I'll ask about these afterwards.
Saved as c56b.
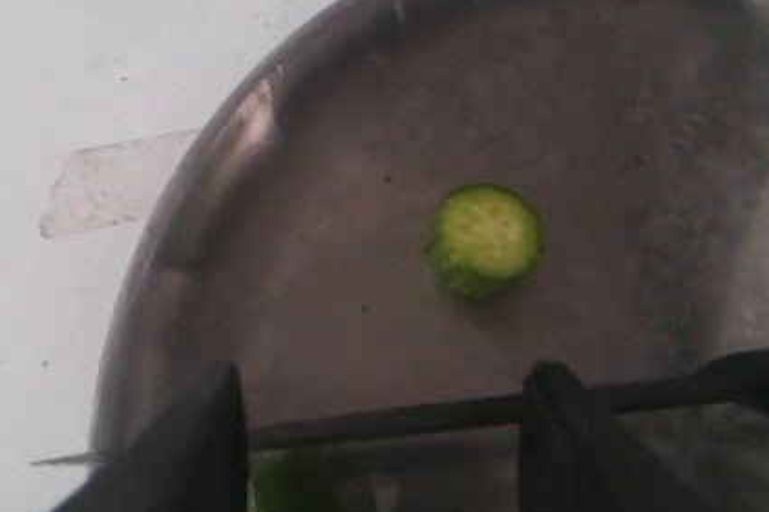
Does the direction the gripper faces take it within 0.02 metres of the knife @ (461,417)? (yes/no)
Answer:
No.
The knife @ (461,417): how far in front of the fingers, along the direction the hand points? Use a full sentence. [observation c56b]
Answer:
Counting only the direction the gripper points, the knife @ (461,417) is ahead of the jaw tips by 0.066 metres.
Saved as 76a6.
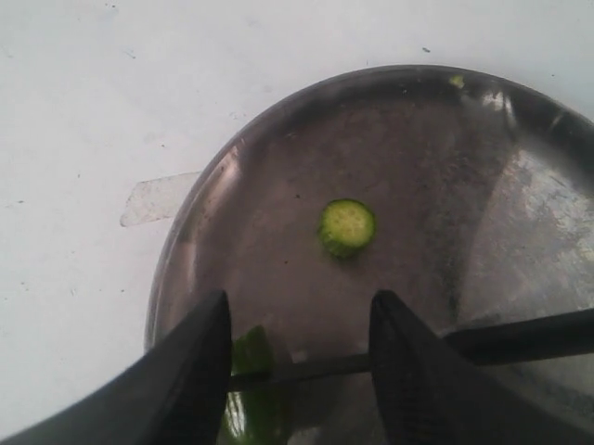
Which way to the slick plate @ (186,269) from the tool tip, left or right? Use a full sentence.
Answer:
The slick plate @ (186,269) lies to the gripper's left.
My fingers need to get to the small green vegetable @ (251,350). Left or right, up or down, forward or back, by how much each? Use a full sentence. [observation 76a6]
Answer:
The fingertips will meet the small green vegetable @ (251,350) after a gripper-frame move of 0.020 metres to the left, 0.049 metres down and 0.051 metres forward.
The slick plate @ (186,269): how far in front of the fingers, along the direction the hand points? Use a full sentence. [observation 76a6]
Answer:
The axial distance from the jaws to the slick plate @ (186,269) is 0.070 metres.
